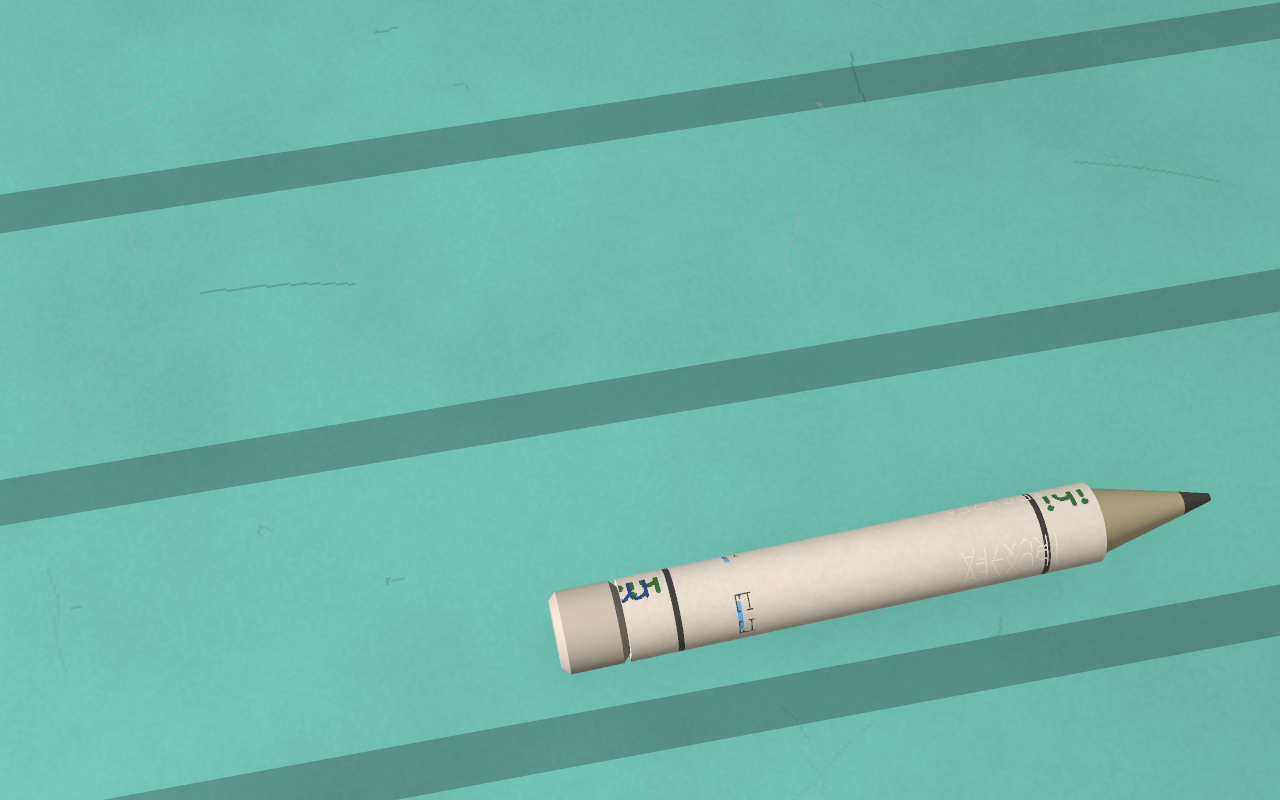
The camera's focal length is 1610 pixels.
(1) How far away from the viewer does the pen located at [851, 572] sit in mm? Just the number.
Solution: 207
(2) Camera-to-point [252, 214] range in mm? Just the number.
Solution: 241
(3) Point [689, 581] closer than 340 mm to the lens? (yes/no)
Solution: Yes
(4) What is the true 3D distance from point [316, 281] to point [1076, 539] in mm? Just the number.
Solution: 114
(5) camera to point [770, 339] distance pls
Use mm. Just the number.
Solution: 233
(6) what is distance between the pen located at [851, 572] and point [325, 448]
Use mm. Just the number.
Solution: 75
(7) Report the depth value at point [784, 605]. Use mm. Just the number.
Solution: 206
